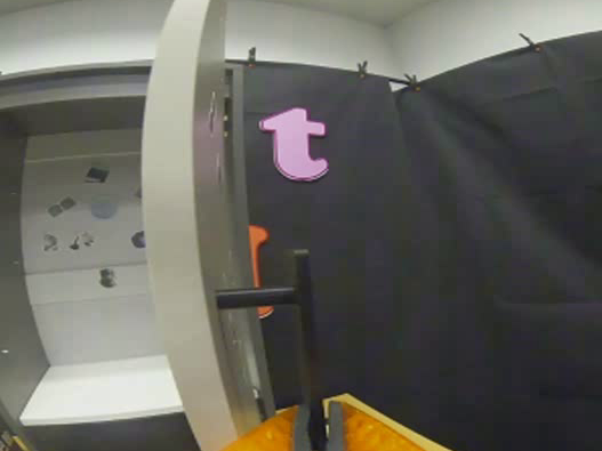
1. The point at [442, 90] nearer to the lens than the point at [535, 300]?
No.
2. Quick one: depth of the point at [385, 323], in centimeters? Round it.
115
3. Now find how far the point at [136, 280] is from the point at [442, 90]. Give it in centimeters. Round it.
129
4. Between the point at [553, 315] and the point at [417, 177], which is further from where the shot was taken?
point at [417, 177]
